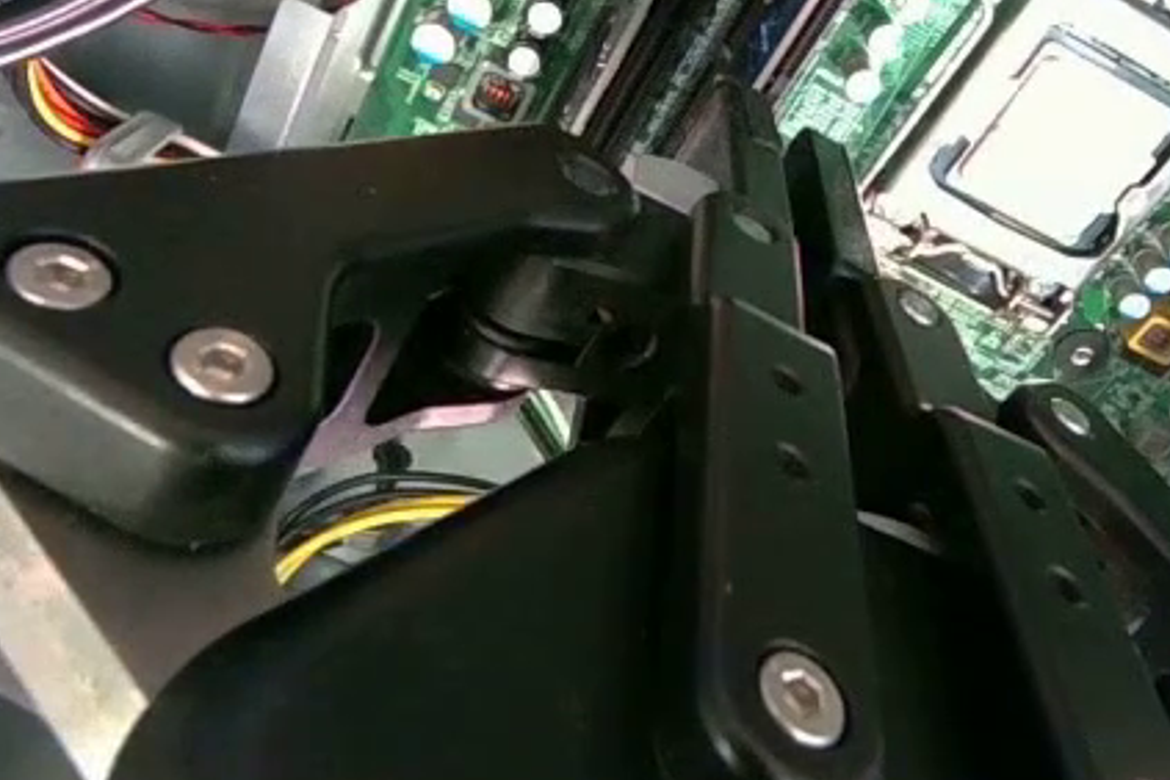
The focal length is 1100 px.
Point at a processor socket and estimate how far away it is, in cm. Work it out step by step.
Location: (1063, 123)
Opposite edges: (926, 270), (1161, 9)
Size in pixels = sqrt((1161 - 926)^2 + (270 - 9)^2) = 351 px
Actual size ≈ 6.5 cm
Distance = focal length * actual size / size in pixels = 1100 * 6.5 / 351 = 20.4 cm
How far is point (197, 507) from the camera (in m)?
0.070
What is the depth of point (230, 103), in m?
0.226
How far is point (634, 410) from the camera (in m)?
0.112
